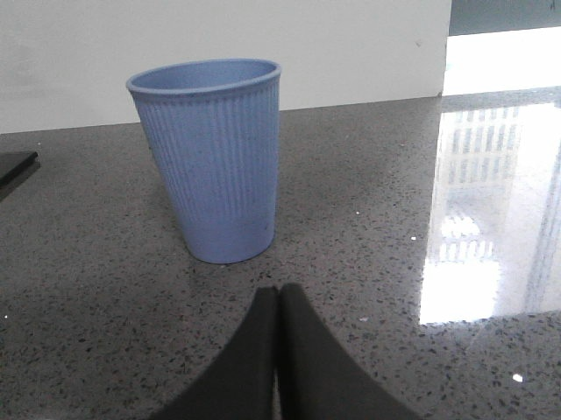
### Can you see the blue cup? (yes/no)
Yes

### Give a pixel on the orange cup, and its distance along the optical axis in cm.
No orange cup visible

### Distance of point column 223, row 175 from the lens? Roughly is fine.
Approximately 22 centimetres

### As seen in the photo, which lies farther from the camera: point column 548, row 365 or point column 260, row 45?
Point column 260, row 45

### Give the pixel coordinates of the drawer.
Can't see any drawer

